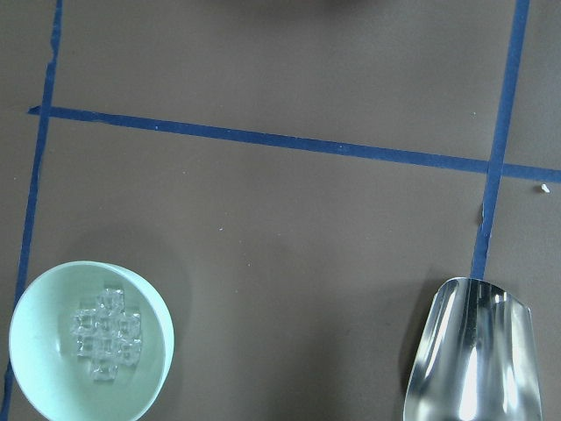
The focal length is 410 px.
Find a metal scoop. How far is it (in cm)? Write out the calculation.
Location: (474, 373)
Endpoints: (418, 349), (535, 349)
Apparent size = 535 - 418 = 117 px
True size ≈ 8.7 cm
Depth = focal length × true size / apparent size = 410 × 8.7 / 117 = 30.5 cm
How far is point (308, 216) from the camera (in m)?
0.345
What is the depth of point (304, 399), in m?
0.345
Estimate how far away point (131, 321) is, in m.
0.360
